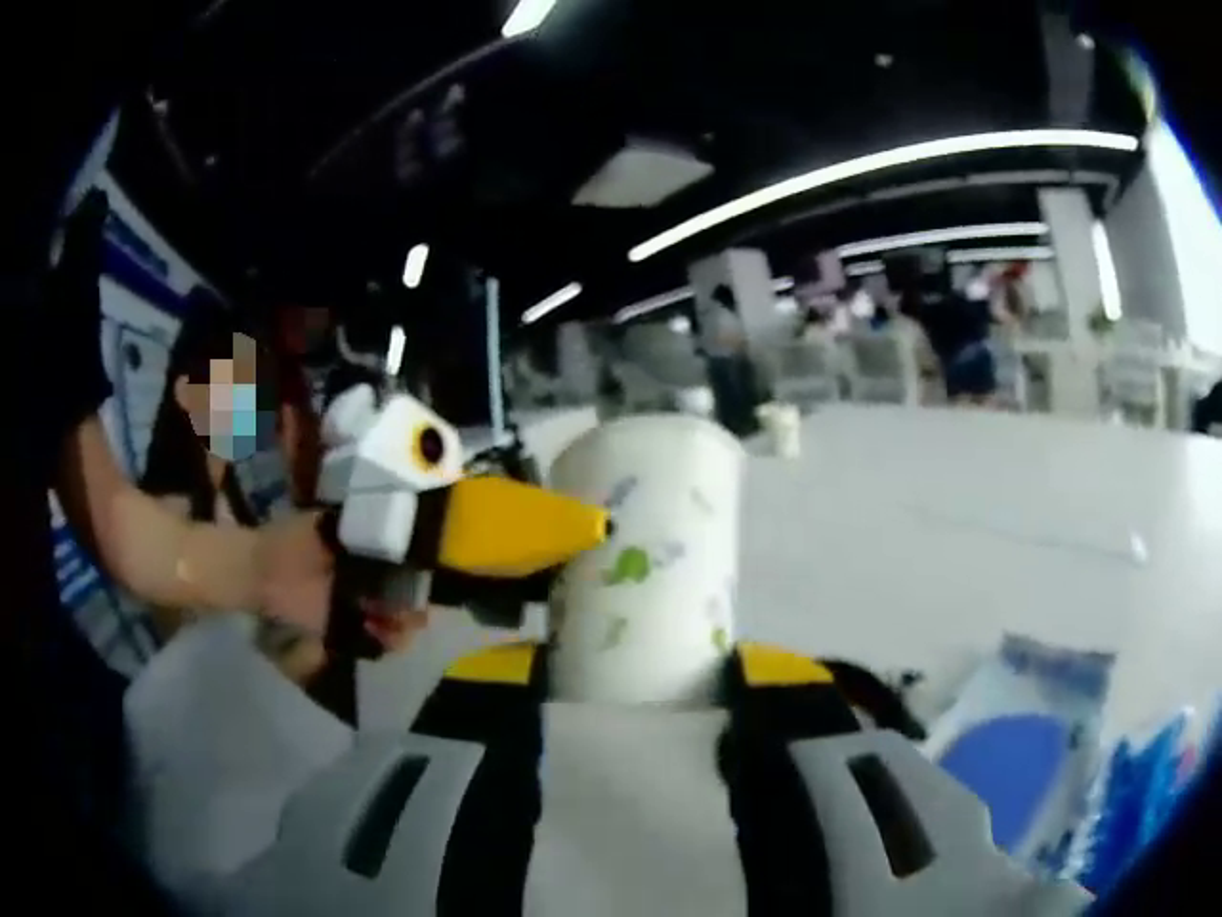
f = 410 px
1. Estimate the distance between the camera and the paper cup near x=642, y=606. (in inches) Don't use digits.
four inches
2. The paper cup near x=642, y=606 less wide than 0.7 inches?
no
